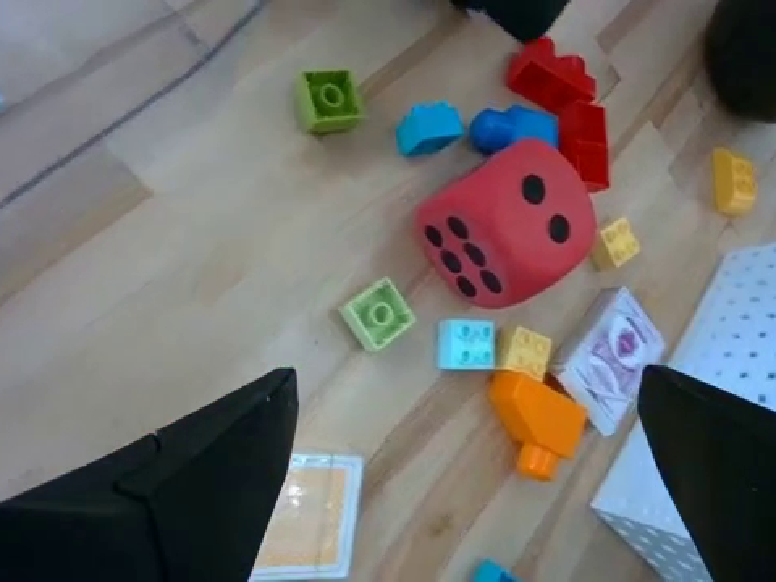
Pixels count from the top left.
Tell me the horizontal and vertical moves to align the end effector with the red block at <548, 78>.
79 mm to the right, 75 mm up
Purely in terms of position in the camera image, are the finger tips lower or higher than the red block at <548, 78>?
Lower
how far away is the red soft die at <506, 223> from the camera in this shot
Roughly 289 mm
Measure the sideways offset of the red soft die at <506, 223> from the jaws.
33 mm to the right
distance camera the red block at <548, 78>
Roughly 386 mm
